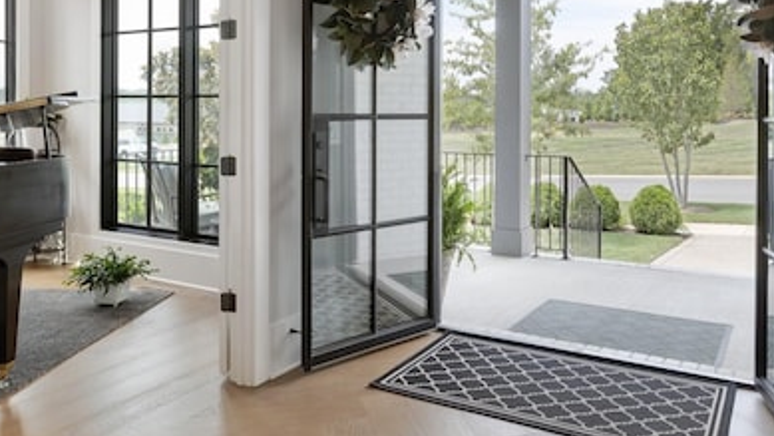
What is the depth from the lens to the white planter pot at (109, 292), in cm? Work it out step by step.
Edges: (91, 294), (132, 286)
Physical size across the view ≈ 26.0 cm
Size in the image = √((132 - 91)² + (294 - 286)²) = 42 px
Focal length ≈ 720 px
Distance from the camera = focal length · physical size / size in the image = 720 · 26.0 / 42 = 445.7 cm
